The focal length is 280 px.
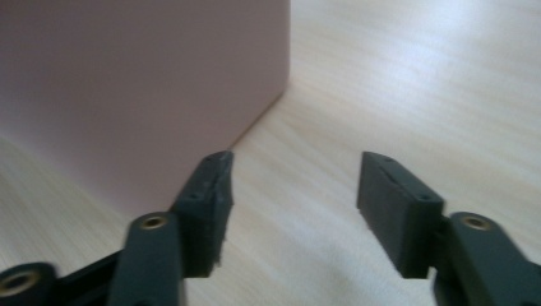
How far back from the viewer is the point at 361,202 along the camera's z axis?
4.08 inches

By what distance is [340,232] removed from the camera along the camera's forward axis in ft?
0.49

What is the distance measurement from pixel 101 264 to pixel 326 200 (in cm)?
12.0

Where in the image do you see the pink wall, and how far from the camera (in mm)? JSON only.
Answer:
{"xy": [140, 83], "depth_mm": 90}

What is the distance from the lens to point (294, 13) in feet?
0.87

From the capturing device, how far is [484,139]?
0.17 meters

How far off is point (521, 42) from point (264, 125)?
0.22 meters

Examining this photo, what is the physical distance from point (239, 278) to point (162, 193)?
2.31 inches

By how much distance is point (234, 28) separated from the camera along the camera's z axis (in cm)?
12.0

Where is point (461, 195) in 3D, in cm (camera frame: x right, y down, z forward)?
(10.7, 2.4, 15.4)

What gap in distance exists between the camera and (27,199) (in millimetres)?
174

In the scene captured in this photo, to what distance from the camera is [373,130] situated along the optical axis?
0.18 m

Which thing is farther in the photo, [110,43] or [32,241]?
[32,241]

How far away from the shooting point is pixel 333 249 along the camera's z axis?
0.14 m

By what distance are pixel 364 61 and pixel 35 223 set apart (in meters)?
0.25

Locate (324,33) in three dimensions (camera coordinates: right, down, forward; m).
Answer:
(0.048, -0.105, 0.244)

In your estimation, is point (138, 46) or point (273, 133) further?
point (273, 133)

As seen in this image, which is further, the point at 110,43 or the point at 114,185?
the point at 114,185
